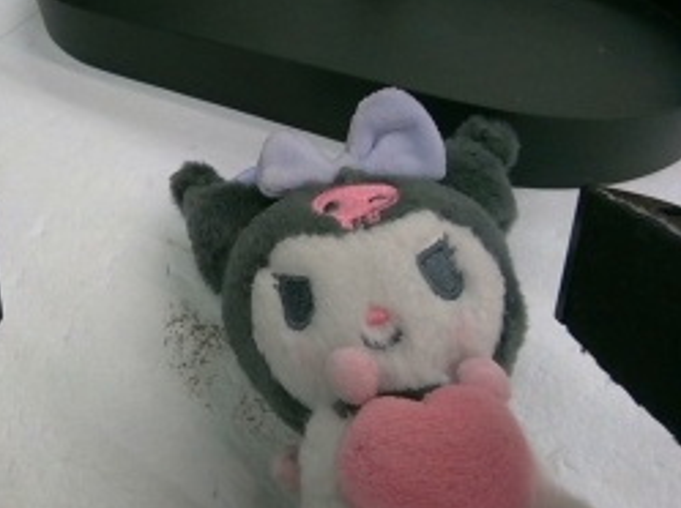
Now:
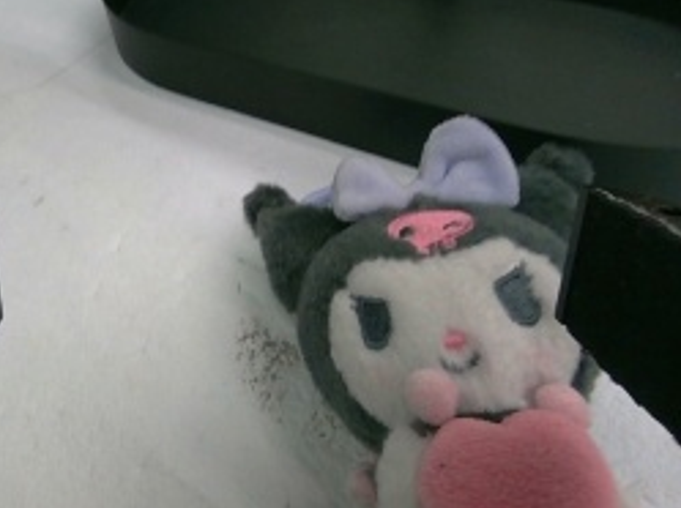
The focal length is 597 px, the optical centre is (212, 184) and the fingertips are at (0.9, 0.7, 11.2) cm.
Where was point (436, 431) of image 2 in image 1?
[357, 412]
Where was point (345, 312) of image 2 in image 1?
[268, 291]
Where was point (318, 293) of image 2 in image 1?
[241, 273]
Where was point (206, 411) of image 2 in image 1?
[133, 399]
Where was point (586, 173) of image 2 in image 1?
[513, 145]
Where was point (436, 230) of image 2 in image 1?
[360, 204]
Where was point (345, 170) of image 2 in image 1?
[272, 145]
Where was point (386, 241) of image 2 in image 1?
[310, 217]
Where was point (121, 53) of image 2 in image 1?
[48, 29]
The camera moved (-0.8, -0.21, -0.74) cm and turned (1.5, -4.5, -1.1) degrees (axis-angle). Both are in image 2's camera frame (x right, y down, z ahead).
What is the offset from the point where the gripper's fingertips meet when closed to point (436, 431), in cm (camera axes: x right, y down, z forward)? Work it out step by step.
Same point in image 1: (357, 412)
Lens distortion: small
Corrected for the turn = (357, 412) rotated by (-1.5, 4.5, 1.1) degrees = (405, 439)
Shift in x = 405 − 436 = -31 px
Pixels from centre = 405 − 212 = 193 px
Depth = (focal length × move right − pixels from centre × move ahead) / shift = (597 × (-0.8) − 193 × (-0.74)) / (-31) = (-477.6 − (-142.82)) / (-31) = -334.78 / (-31) = 10.8 cm
Right of the camera = (x − centre x) × depth / focal length = (436 − 212) × 10.8 / 597 = 4.1 cm
Down from the camera = (y − centre y) × depth / focal length = (431 − 184) × 10.8 / 597 = 4.5 cm
From the fingertips = (right, down, depth) − fingertips = (4.1, 4.5, 10.8) − (0.9, 0.7, 11.2) = (3.2, 3.8, -0.4) cm
If I closed now, would that point be between the fingertips? no
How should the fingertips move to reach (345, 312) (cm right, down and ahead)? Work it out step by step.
Same point in image 1: (268, 291)
Lens distortion: small
Corrected for the turn = (268, 291) rotated by (-1.5, 4.5, 1.1) degrees = (314, 310)
Shift in x = 314 − 345 = -31 px
Pixels from centre = 314 − 212 = 102 px
Depth = (focal length × move right − pixels from centre × move ahead) / shift = (597 × (-0.8) − 102 × (-0.74)) / (-31) = (-477.6 − (-75.48)) / (-31) = -402.12 / (-31) = 13.0 cm
Right of the camera = (x − centre x) × depth / focal length = (345 − 212) × 13.0 / 597 = 2.9 cm
Down from the camera = (y − centre y) × depth / focal length = (312 − 184) × 13.0 / 597 = 2.8 cm
From the fingertips = (right, down, depth) − fingertips = (2.9, 2.8, 13.0) − (0.9, 0.7, 11.2) = (2.0, 2.1, 1.8) cm
If I closed now, would that point be between the fingertips? no
